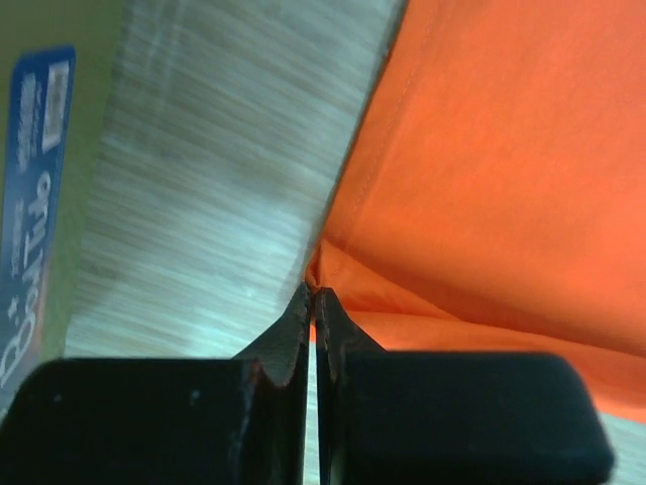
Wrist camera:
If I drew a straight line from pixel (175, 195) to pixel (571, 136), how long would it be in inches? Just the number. 7.2
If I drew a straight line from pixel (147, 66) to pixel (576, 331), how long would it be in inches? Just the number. 10.8
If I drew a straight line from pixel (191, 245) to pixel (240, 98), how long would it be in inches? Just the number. 2.8
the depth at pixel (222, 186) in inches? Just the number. 6.9
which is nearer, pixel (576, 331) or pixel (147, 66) pixel (147, 66)
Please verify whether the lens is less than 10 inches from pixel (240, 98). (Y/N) Y.
